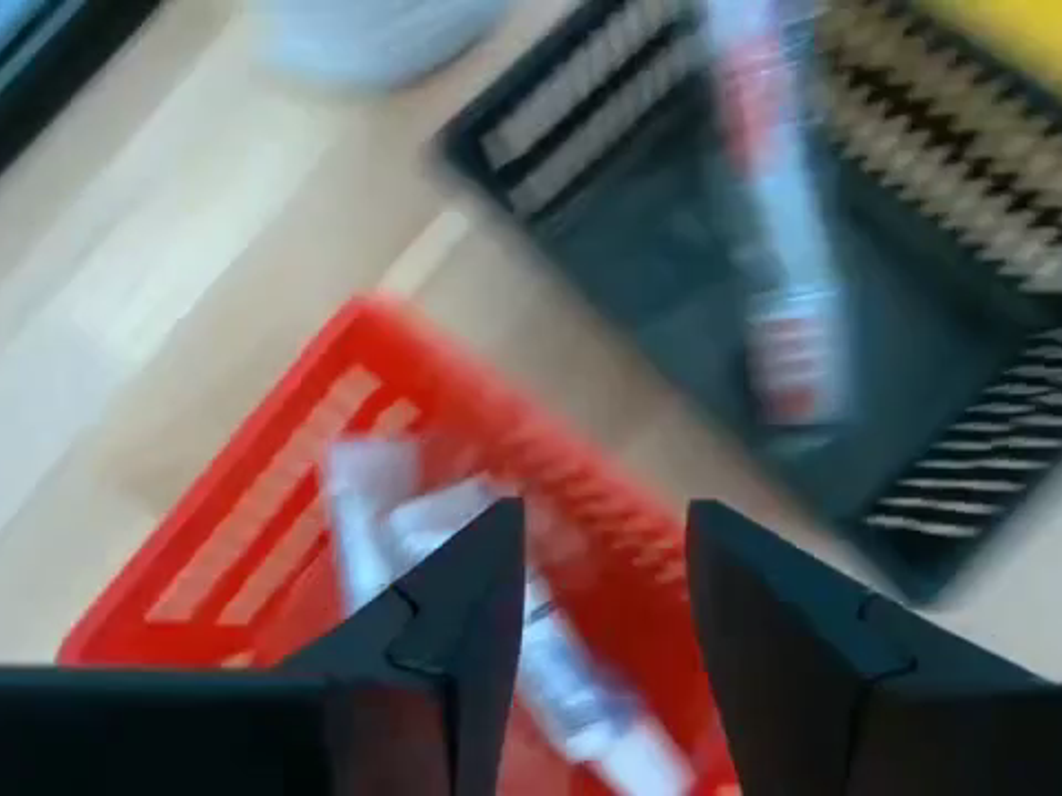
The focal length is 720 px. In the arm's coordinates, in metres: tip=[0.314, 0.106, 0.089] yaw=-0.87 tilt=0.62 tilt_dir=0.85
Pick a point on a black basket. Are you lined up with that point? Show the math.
Black basket: at (1005, 350)
Where the gripper would land, going straight down: (610, 557)
Offset right in the picture ≈ 0.111 m
Offset up in the picture ≈ 0.057 m
Picture right, in the arm's axes = (cos(yaw), sin(yaw)) = (cos(-0.87), sin(-0.87)) = (0.645, -0.764)
Picture up, in the arm's axes = (-sin(yaw), cos(yaw)) = (0.764, 0.645)
Move = offset right * picture right + offset up * picture up = 0.111 * (0.645, -0.764) + 0.057 * (0.764, 0.645) = (0.115, -0.048) m
New position = tip + move = (0.314, 0.106) + (0.115, -0.048) = (0.429, 0.058) m
Length of the move = sqrt(0.115^2 + (-0.048)^2) = 0.125 m
Lined up (within 0.02 m)? 0.125 >= 0.02, so no
